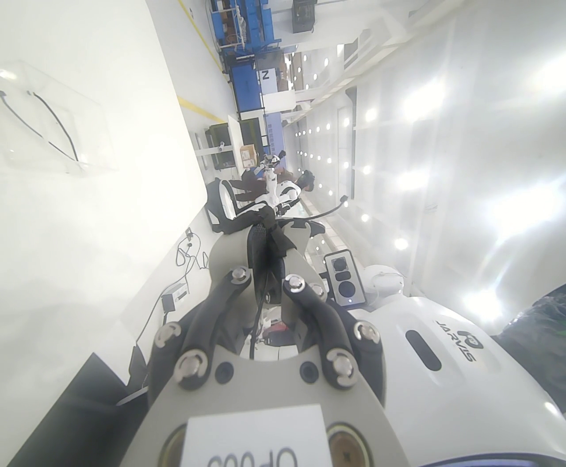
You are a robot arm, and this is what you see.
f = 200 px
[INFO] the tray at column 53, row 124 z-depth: 251 mm.
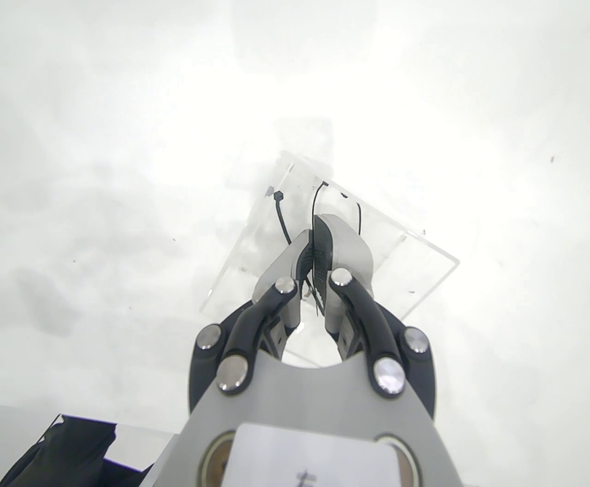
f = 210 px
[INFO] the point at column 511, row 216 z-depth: 128 mm.
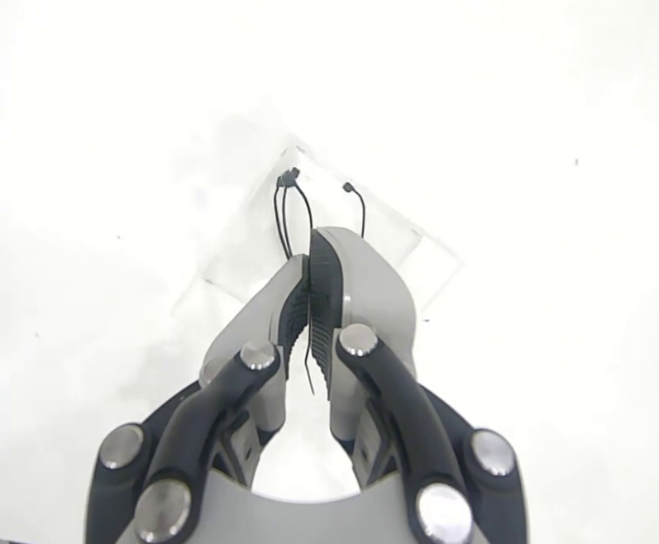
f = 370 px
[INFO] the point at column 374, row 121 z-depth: 173 mm.
